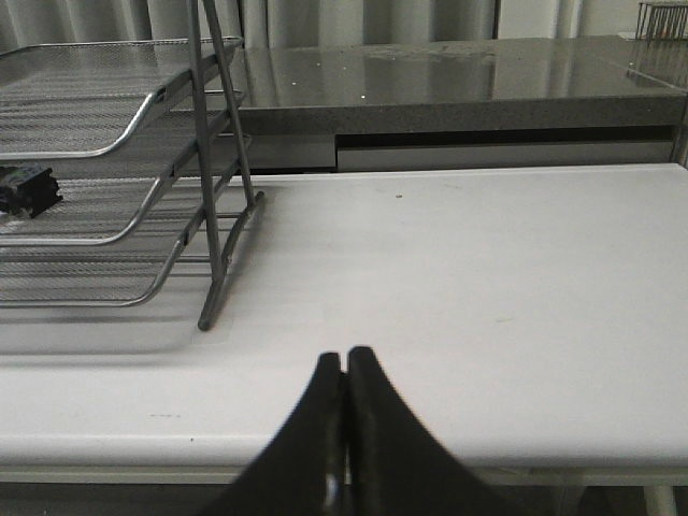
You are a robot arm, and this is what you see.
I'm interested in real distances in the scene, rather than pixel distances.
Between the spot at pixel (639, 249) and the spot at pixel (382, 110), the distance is 35.4 centimetres.
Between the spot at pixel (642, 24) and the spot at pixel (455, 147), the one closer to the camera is the spot at pixel (455, 147).
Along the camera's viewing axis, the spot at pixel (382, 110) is 71.3 centimetres out.
